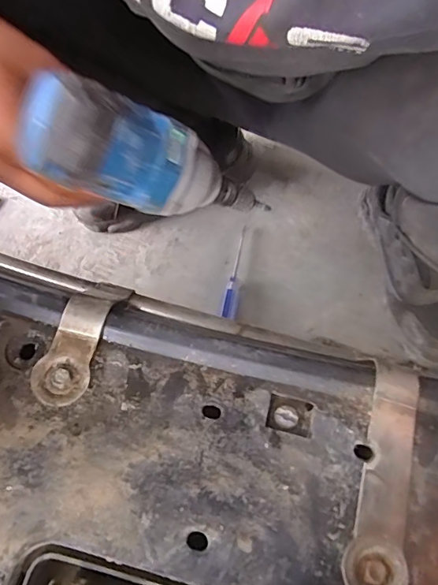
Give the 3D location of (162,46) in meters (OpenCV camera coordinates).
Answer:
(-0.066, -0.289, 0.551)

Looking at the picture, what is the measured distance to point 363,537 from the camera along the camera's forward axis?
0.766 ft

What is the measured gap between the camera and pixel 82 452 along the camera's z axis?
24.5 centimetres

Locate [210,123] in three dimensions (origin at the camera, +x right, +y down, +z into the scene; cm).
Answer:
(-1.1, -23.0, 63.7)

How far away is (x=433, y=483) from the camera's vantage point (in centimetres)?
24.7

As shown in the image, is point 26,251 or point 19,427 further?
point 26,251

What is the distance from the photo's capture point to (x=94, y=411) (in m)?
0.258

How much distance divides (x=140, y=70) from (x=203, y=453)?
1.542ft

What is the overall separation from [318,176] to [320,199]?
0.051 meters

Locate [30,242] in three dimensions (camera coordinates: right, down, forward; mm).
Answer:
(-284, -75, 703)

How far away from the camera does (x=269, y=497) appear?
0.241m

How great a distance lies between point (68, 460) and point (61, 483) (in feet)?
0.037

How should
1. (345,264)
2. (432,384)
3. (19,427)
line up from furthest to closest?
(345,264)
(432,384)
(19,427)

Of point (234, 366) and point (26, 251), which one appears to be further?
point (26, 251)

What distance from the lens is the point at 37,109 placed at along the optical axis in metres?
0.231

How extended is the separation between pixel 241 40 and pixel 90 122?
9.4 centimetres

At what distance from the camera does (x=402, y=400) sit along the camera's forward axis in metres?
0.264

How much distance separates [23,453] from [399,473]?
0.197 metres

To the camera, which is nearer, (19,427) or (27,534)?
(27,534)

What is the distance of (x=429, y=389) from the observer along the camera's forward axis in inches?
10.70

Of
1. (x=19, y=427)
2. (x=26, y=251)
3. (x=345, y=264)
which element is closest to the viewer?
(x=19, y=427)

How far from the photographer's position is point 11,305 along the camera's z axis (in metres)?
0.279

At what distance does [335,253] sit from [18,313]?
1.499ft
